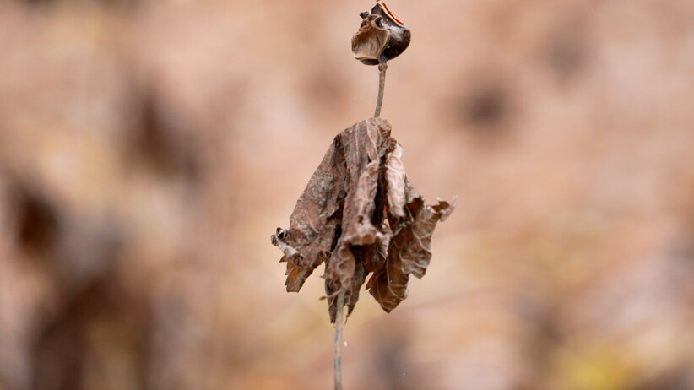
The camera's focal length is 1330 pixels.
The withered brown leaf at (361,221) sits 12 in from the camera.
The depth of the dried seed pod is 12 in.
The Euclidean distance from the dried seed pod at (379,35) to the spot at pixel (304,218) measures 2 in.
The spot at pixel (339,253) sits 12 in from the camera.
